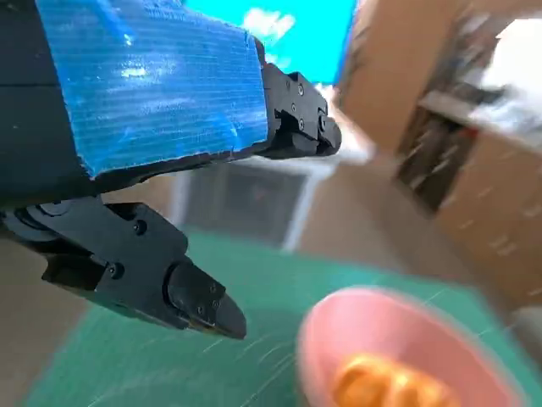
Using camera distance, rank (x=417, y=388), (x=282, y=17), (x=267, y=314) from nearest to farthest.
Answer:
(x=417, y=388), (x=267, y=314), (x=282, y=17)

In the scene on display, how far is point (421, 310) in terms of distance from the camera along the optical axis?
0.353 metres

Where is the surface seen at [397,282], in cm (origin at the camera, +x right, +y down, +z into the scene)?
(21.7, 13.1, 56.3)

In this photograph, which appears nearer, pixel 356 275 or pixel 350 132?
pixel 356 275

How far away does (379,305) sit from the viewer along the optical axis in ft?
1.183

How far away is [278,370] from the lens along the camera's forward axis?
357 mm

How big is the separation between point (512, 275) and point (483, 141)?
2.869ft

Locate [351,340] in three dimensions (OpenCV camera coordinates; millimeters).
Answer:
(87, 143, 352)

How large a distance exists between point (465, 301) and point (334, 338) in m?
0.353

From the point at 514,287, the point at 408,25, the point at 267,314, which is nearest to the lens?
the point at 267,314

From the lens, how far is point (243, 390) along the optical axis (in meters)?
0.327

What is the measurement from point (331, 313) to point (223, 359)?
0.126 meters

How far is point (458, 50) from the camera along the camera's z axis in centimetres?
257.4

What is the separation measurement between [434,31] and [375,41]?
0.436 meters

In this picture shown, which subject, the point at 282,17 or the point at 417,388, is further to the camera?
the point at 282,17

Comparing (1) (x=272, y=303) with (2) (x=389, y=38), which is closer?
(1) (x=272, y=303)

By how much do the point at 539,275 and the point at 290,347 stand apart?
1.843 metres

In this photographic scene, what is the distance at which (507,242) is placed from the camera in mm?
1841

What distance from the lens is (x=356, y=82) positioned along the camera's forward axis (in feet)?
9.176

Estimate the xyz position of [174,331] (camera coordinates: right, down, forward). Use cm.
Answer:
(-10.6, 14.0, 36.8)

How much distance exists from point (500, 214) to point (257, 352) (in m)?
2.052

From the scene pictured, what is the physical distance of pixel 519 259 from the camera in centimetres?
175.8

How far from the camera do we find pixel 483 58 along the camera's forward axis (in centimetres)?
255.7
